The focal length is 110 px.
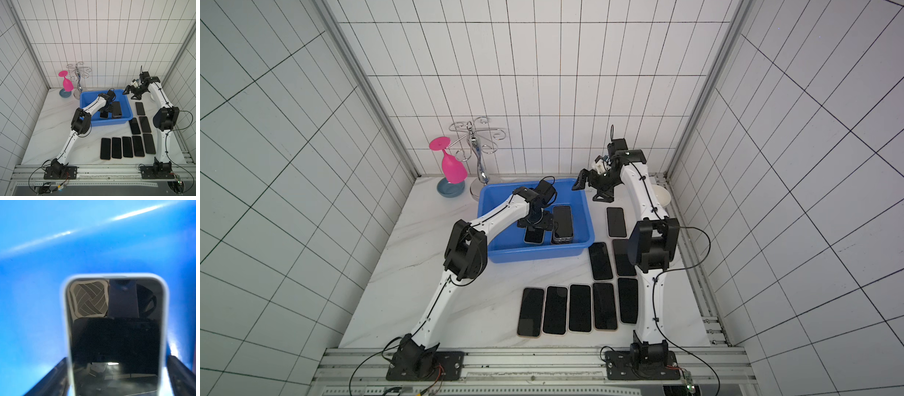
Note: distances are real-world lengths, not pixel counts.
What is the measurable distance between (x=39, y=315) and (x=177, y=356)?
0.118 meters

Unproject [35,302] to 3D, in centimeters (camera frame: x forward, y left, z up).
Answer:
(9.5, 4.8, -0.3)

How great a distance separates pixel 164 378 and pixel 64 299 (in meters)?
0.101

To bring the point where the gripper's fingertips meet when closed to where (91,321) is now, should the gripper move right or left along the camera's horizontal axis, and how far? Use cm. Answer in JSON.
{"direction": "left", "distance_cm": 2.0}

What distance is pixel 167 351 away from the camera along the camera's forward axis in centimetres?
8.3

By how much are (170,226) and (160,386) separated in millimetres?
115

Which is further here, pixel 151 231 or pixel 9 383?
pixel 9 383

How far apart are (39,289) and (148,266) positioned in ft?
0.276

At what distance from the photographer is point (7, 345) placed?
107 millimetres

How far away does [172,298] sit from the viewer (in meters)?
0.075

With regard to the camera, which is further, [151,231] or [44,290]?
[44,290]

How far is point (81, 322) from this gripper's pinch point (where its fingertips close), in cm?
4.3

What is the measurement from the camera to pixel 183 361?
0.082 metres

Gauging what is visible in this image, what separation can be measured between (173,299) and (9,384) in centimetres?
16.0

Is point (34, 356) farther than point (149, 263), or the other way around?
point (34, 356)

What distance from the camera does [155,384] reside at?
8.5cm

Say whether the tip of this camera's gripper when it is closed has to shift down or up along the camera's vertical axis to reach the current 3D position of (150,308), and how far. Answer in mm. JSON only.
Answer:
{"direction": "up", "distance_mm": 43}

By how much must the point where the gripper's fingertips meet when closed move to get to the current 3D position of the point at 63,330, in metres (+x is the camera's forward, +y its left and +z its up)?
(0.001, 0.042, 0.026)

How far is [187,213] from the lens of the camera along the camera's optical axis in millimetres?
64

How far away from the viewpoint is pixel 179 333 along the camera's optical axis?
7.9 centimetres

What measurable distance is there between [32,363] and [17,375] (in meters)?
0.020

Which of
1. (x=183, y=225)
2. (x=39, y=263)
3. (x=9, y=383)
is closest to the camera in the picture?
(x=183, y=225)

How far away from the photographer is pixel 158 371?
8.3 centimetres

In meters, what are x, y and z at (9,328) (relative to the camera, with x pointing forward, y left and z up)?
(0.104, 0.072, -0.024)

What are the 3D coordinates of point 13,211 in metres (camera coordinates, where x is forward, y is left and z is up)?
(0.084, 0.056, 0.055)

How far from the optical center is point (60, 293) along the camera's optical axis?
90mm

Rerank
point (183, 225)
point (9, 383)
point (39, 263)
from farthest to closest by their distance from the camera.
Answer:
point (9, 383)
point (39, 263)
point (183, 225)
